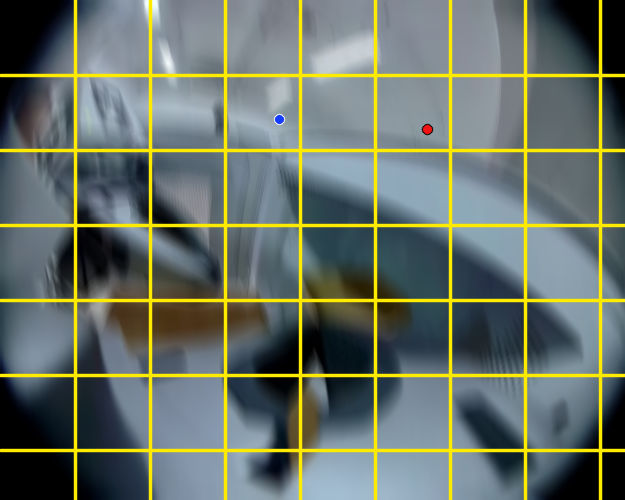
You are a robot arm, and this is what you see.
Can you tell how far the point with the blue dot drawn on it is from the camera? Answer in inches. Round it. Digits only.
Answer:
161
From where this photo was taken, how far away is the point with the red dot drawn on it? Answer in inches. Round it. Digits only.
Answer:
111
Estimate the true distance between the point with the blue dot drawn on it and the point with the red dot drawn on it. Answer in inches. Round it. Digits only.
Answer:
183
